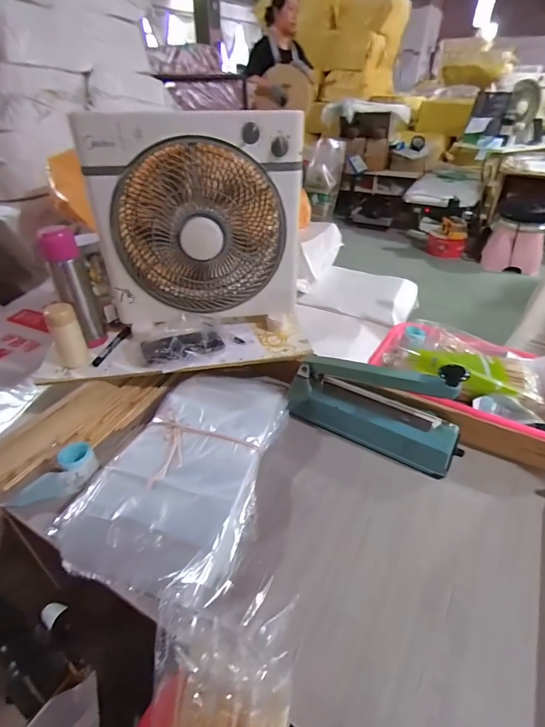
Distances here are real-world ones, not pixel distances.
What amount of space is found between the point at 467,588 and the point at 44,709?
51.4 cm

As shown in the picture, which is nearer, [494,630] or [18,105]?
[494,630]

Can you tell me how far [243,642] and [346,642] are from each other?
0.139 m

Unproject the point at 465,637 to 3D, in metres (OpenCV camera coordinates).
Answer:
(0.231, 0.329, 0.457)

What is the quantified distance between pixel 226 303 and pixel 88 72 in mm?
1253

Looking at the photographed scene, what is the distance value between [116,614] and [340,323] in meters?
1.045

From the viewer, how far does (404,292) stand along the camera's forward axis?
1.528 metres

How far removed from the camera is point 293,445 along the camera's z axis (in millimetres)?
686

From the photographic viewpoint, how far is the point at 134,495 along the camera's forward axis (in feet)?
1.827

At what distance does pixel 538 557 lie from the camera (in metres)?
0.526

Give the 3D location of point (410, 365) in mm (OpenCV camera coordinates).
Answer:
(263, 5, 727)

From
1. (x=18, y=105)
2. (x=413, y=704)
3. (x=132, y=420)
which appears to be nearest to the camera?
(x=413, y=704)

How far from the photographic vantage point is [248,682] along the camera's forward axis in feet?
1.168

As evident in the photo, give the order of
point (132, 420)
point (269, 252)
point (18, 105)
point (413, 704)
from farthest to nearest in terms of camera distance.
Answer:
point (18, 105)
point (269, 252)
point (132, 420)
point (413, 704)

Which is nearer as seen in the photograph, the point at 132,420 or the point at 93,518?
the point at 93,518

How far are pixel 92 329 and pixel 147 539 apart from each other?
45.9 cm

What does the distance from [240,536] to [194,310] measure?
1.598 ft

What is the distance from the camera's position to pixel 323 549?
54.1 cm

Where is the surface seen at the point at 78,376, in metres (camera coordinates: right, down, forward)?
(-0.385, 0.026, 0.756)

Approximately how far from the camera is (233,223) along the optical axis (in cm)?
73.6

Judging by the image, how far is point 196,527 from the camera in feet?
1.675

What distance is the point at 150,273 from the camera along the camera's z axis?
0.794 metres

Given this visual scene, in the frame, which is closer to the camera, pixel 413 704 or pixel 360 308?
pixel 413 704
